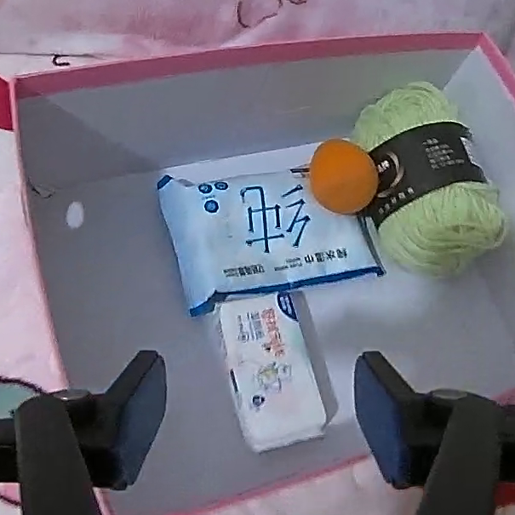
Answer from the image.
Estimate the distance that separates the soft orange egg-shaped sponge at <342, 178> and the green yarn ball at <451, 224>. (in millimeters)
68 mm

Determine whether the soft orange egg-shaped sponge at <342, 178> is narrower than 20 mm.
No

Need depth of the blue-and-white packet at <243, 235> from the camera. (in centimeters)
36 cm

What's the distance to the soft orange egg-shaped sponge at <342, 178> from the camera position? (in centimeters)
36 cm

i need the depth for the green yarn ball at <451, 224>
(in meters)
0.35 m

